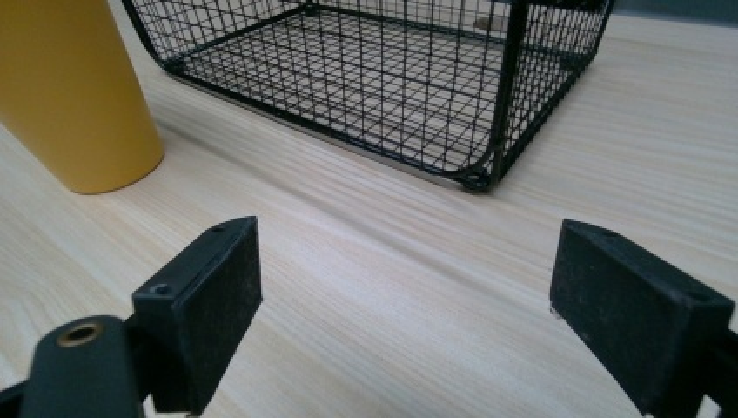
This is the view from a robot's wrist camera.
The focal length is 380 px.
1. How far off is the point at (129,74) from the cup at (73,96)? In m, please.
about 0.034 m
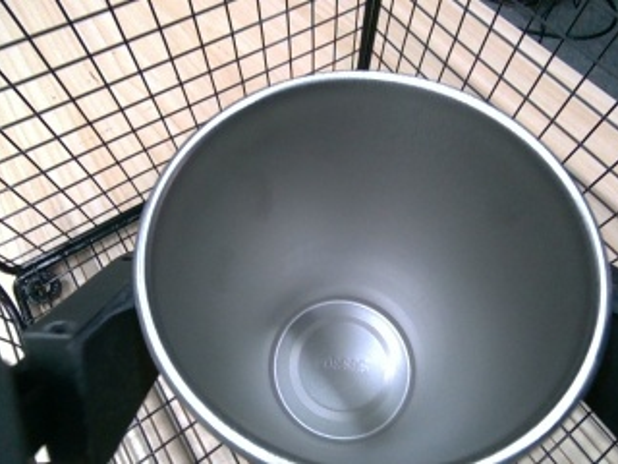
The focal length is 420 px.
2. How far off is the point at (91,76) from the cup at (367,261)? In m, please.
about 0.228 m
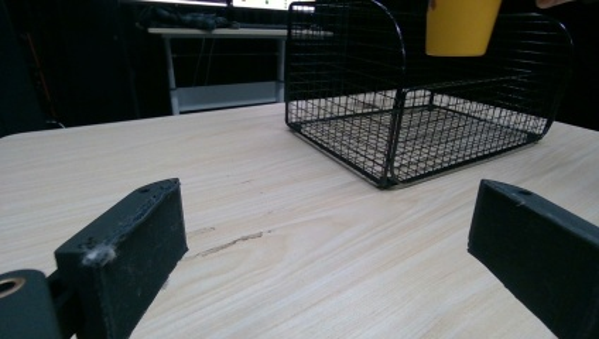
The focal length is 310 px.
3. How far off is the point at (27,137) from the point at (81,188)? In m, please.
about 0.179 m
